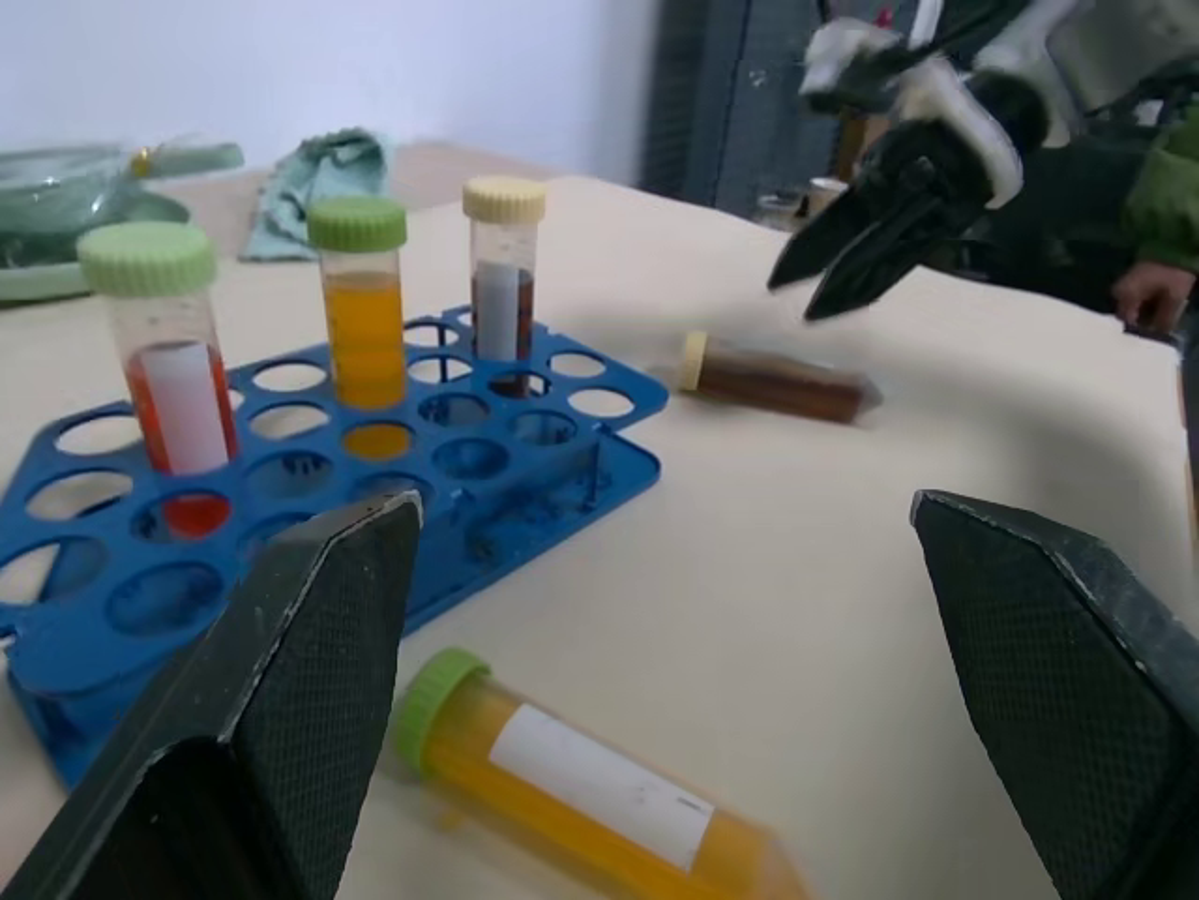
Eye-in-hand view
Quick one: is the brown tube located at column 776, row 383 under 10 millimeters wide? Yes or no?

No

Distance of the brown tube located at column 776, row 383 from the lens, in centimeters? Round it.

Roughly 40 centimeters.

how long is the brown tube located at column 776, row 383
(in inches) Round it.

Somewhere around 4 inches.

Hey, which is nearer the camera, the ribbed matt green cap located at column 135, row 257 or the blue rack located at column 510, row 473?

The nearer one is the ribbed matt green cap.

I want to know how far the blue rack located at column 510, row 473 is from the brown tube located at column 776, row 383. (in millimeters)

I get 189 millimeters.

